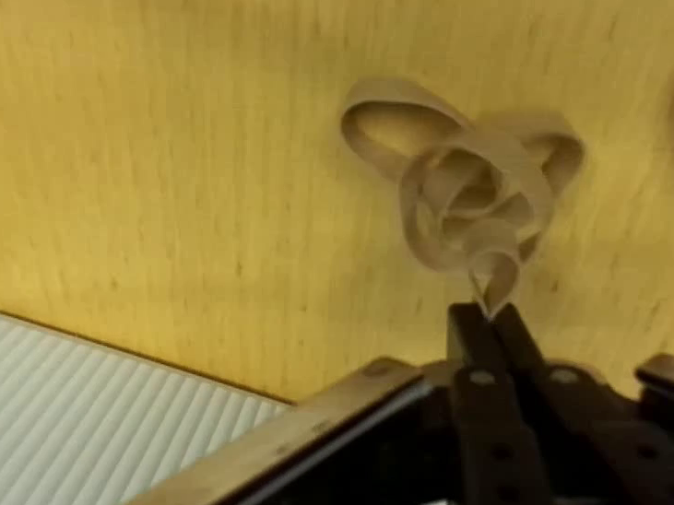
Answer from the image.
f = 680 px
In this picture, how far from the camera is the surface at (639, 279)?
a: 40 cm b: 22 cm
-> b
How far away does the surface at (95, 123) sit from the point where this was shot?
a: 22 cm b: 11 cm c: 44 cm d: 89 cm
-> a
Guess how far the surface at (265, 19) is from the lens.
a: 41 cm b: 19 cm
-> b
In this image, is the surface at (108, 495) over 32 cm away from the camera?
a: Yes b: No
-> b
